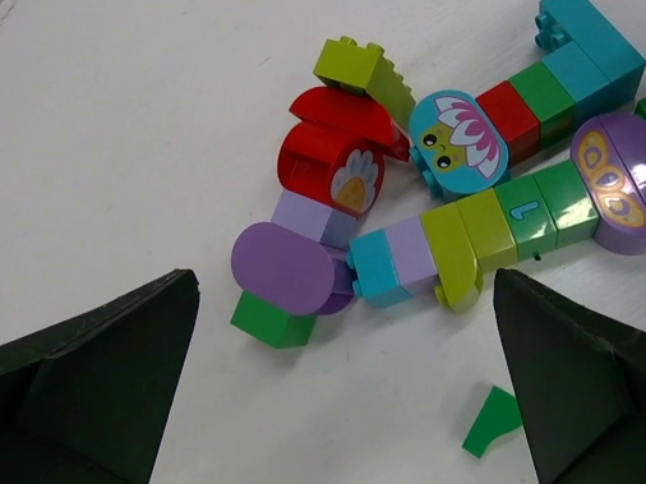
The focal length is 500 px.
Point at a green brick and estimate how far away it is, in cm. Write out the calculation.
Location: (563, 189)
Edge pixels: (556, 165), (580, 240)
Size in pixels = √((580 − 556)² + (240 − 165)²) = 79 px
True size ≈ 3.8 cm
Depth = focal length × true size ÷ size in pixels = 500 × 3.8 ÷ 79 = 24.1 cm
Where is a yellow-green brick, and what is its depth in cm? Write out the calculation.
Location: (487, 227)
Edge pixels: (468, 238), (507, 224)
Size in pixels = √((507 − 468)² + (238 − 224)²) = 41 px
True size ≈ 1.9 cm
Depth = focal length × true size ÷ size in pixels = 500 × 1.9 ÷ 41 = 23.2 cm
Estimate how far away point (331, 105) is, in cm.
25.8
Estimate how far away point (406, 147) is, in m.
0.271
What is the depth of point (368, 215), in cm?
29.0
